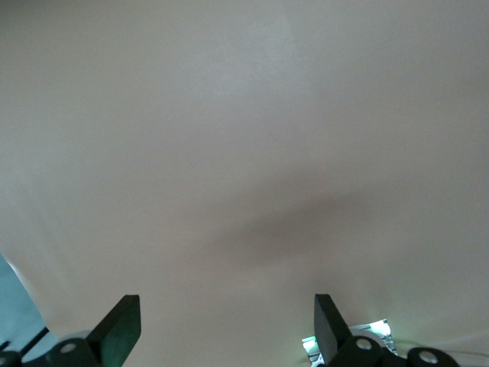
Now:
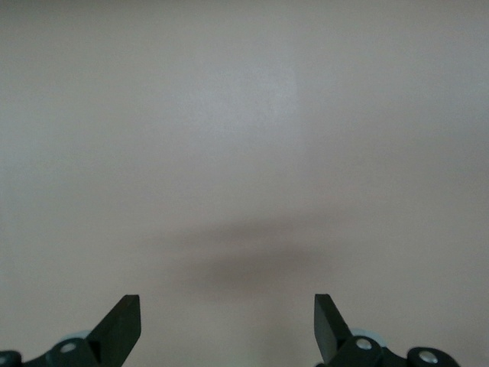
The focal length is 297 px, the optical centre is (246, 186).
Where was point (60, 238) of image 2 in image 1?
[98, 234]
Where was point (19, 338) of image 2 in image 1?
[90, 326]
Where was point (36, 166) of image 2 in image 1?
[56, 172]
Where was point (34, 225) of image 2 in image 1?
[71, 227]
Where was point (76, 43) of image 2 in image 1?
[56, 39]
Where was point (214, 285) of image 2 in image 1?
[250, 250]
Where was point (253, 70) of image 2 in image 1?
[239, 19]
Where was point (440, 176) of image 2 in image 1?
[475, 84]
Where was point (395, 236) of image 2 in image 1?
[431, 164]
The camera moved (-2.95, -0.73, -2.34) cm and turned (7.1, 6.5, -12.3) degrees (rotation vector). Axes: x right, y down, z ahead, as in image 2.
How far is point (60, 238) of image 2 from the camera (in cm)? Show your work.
Match in image 1: (98, 234)
Lens distortion: small
Corrected for the turn = (98, 234) rotated by (-7.1, -6.5, 12.3) degrees = (38, 237)
Disparity in x = 38 - 60 = -22 px
Pixels from centre = 38 - 246 = -208 px
Depth = (focal length * move right - pixels from centre * move ahead) / disparity = (297 * (-2.95) - (-208) * (-2.34)) / (-22) = (-876.15 - 486.72) / (-22) = -1362.87 / (-22) = 61.9 cm
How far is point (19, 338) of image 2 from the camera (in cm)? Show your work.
Match in image 1: (90, 326)
Lens distortion: small
Corrected for the turn = (90, 326) rotated by (-7.1, -6.5, 12.3) degrees = (-4, 340)
Disparity in x = -4 - 19 = -23 px
Pixels from centre = -4 - 246 = -250 px
Depth = (focal length * move right - pixels from centre * move ahead) / disparity = (297 * (-2.95) - (-250) * (-2.34)) / (-23) = (-876.15 - 585) / (-23) = -1461.15 / (-23) = 63.5 cm
